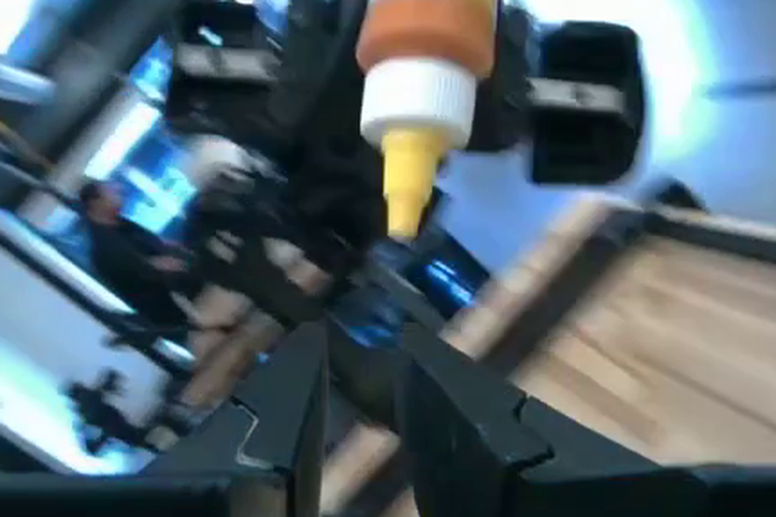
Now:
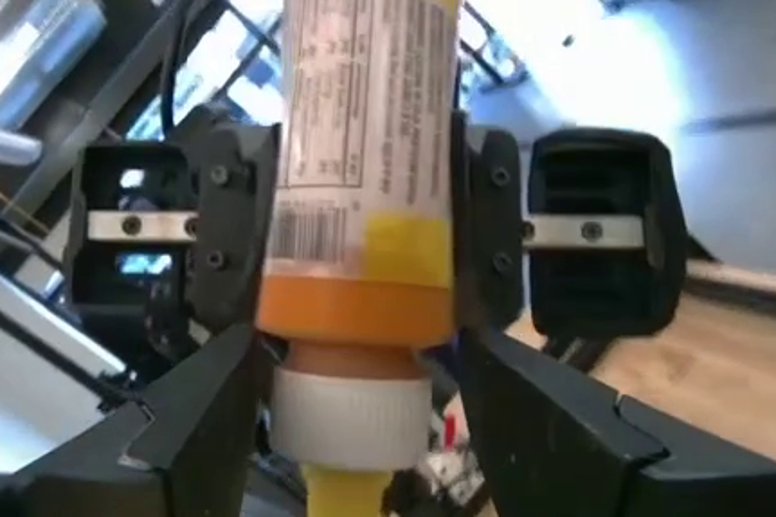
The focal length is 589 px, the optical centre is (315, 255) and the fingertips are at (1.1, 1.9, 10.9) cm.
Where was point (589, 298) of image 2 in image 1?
[574, 163]
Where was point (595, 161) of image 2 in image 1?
[587, 48]
